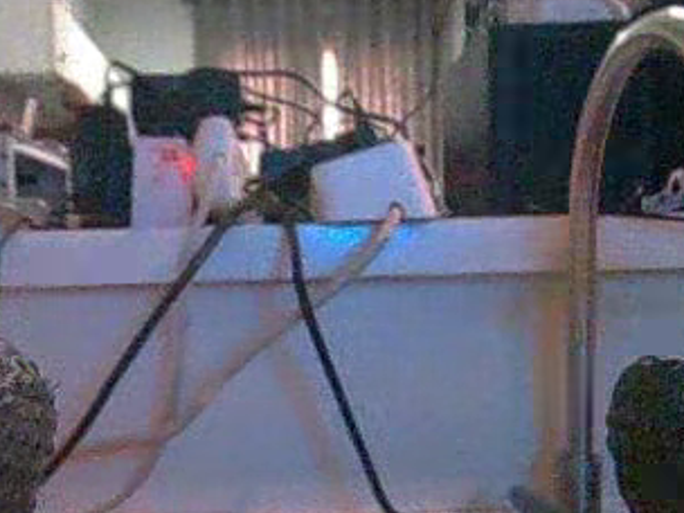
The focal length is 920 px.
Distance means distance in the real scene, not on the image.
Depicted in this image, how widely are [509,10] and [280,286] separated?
0.29 m

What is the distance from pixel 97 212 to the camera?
61.9 cm

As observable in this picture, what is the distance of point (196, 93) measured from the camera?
613mm

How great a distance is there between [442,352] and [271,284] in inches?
4.60

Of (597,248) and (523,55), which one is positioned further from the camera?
(523,55)

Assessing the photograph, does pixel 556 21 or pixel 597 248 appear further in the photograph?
pixel 556 21

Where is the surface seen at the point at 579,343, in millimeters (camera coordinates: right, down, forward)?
(139, 52, 550)

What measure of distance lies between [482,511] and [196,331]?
21.7 cm

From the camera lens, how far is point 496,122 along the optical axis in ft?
2.29

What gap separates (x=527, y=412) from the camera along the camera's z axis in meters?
0.59

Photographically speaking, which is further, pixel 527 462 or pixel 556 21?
pixel 556 21

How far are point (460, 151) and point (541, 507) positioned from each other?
0.34m

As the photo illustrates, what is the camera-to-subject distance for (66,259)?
55.0 centimetres

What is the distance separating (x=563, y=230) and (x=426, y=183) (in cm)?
9.0

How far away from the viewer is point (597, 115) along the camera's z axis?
0.50 m

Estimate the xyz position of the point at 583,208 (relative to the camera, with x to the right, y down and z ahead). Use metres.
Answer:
(0.137, -0.027, 0.538)

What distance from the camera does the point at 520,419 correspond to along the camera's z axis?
1.926 feet

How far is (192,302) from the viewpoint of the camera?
0.57 meters

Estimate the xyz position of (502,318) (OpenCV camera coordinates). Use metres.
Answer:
(0.101, 0.040, 0.586)

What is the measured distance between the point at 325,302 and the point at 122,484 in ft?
0.58

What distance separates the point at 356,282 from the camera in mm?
579
